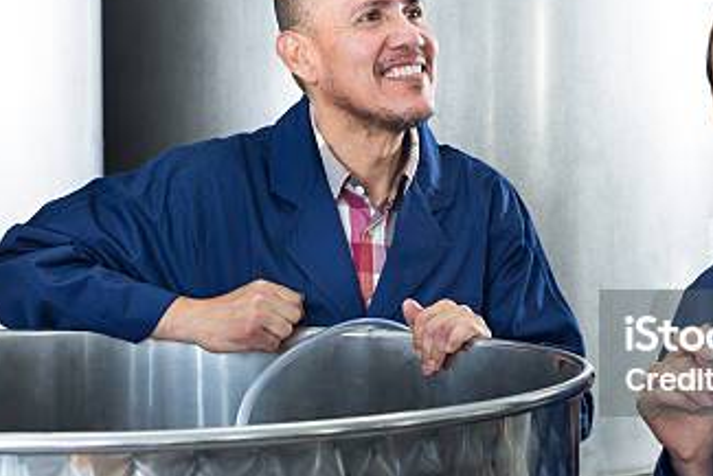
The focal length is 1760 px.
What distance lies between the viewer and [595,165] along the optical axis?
275 centimetres

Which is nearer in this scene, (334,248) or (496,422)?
(496,422)

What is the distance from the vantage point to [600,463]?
2.82 meters

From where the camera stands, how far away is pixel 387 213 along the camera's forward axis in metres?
2.18

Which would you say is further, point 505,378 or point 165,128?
point 165,128

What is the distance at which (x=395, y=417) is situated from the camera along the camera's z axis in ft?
3.97

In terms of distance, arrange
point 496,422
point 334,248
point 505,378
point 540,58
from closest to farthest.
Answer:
point 496,422 < point 505,378 < point 334,248 < point 540,58

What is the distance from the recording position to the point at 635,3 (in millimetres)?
2770

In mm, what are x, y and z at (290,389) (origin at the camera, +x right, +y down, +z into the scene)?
(-66, 152, 1779)

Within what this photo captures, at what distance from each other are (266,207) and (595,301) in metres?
0.85

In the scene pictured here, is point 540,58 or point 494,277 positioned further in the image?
point 540,58

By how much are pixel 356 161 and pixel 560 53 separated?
656 millimetres

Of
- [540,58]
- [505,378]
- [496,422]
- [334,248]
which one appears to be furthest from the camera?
[540,58]

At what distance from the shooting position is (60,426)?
6.14 feet

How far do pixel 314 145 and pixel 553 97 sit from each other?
0.69 meters

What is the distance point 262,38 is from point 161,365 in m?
0.97

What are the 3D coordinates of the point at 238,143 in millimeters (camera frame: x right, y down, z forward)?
(-144, -115, 2156)

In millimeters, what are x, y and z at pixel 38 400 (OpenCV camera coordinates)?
(-331, 169, 1863)

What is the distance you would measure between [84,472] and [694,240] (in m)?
1.91

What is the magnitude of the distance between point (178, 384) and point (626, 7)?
120 centimetres

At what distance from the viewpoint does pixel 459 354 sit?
1670 mm

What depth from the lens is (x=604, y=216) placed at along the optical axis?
9.08ft

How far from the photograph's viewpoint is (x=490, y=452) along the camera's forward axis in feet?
4.19
